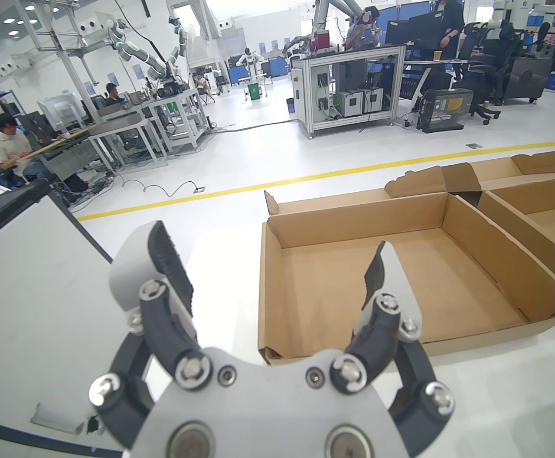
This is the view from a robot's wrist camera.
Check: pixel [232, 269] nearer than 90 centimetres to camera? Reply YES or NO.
YES
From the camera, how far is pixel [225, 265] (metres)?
0.40 metres
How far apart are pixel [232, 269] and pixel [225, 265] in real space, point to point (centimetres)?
2 centimetres
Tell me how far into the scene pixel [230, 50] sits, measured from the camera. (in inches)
204 inches
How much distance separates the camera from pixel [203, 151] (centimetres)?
332 centimetres
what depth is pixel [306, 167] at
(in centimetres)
231 centimetres
